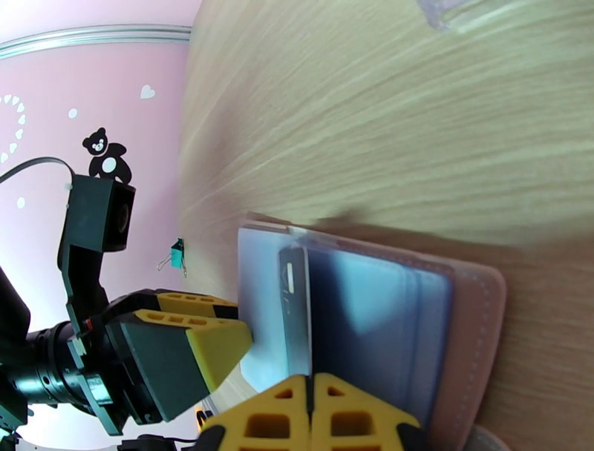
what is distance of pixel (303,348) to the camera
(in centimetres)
Around 11.0 centimetres.
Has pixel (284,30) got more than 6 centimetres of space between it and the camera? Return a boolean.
True
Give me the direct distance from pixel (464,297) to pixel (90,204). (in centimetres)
Around 17.9 centimetres.
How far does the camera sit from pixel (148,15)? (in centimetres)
Around 47.2 centimetres.
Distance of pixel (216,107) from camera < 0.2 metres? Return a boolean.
False
